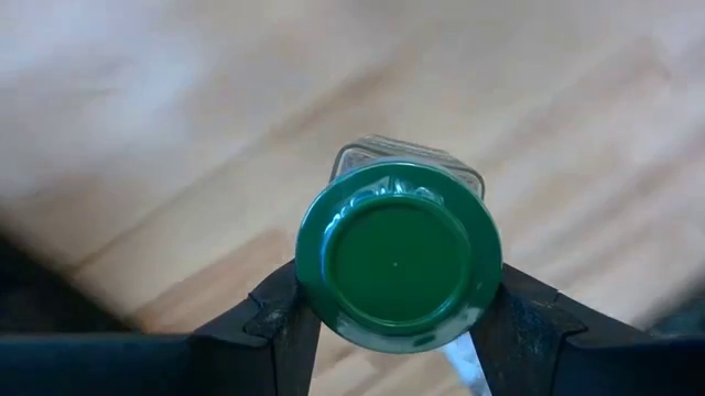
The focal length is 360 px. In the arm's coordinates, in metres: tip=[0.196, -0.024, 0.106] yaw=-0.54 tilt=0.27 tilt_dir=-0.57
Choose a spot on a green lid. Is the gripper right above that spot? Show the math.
Green lid: at (397, 255)
Where the gripper would land: (387, 263)
Offset right in the image ≈ -0.009 m, ignoring height (the point only appears right of the landing spot because of the viewpoint)
Offset up in the image ≈ 0.018 m
Image right, in the arm's axes = (cos(yaw), sin(yaw)) = (cos(-0.54), sin(-0.54)) = (0.858, -0.514)
Image up, in the arm's axes = (-sin(yaw), cos(yaw)) = (0.514, 0.858)
Move = offset right × image right + offset up × image up = -0.009 × (0.858, -0.514) + 0.018 × (0.514, 0.858) = (0.002, 0.020) m
Goal = tip + move = (0.196, -0.024) + (0.002, 0.020) = (0.198, -0.004) m
Length of the move = √(0.002² + 0.020²) = 0.02010 m
Lined up (within 0.02 m)? 0.02010 ≥ 0.02, so no
